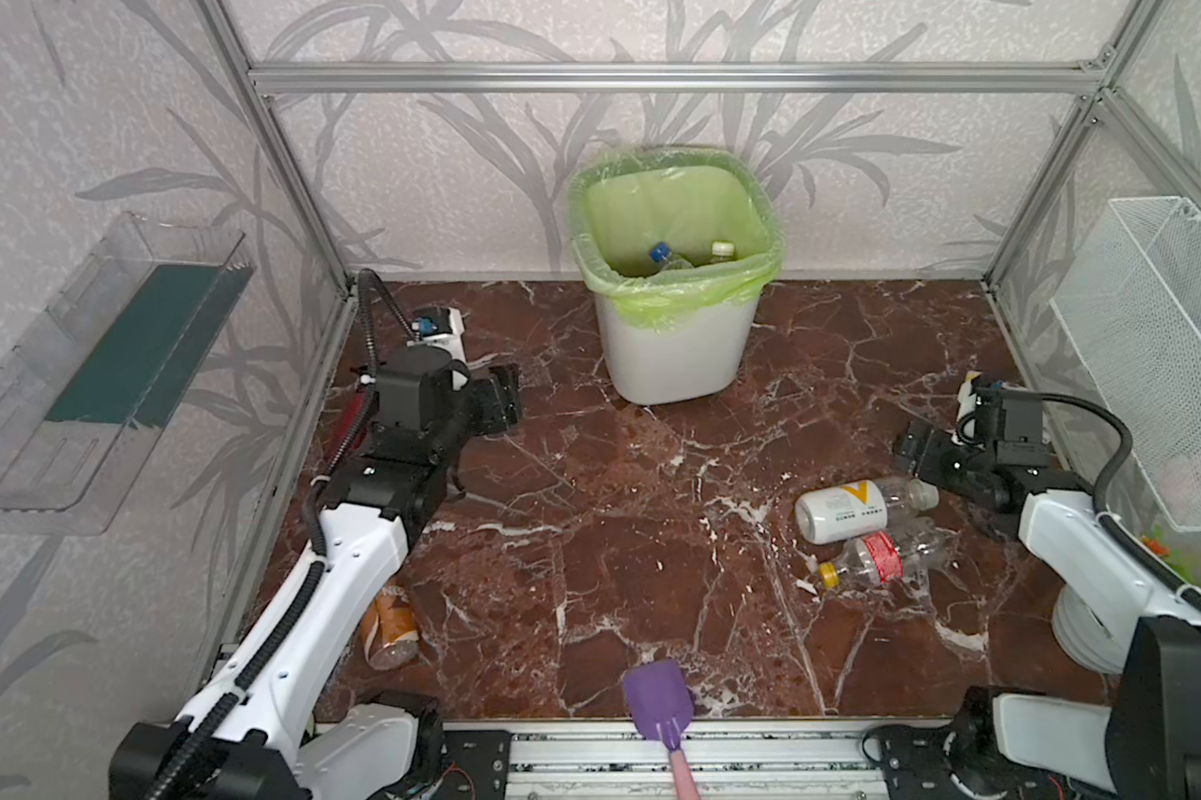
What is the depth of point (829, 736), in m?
0.786
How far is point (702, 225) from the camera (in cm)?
105.8
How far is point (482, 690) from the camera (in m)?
0.808
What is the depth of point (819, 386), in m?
1.095
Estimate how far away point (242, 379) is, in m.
0.992
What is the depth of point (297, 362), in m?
1.151
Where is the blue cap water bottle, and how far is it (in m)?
(663, 252), 1.060 m
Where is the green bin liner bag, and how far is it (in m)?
(667, 237), 1.081 m
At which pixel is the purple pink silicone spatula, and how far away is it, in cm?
(661, 700), 78.8 cm
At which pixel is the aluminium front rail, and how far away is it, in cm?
(561, 770), 76.5 cm
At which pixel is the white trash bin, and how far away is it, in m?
(696, 357), 1.058 m
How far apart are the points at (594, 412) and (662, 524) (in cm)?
20.9
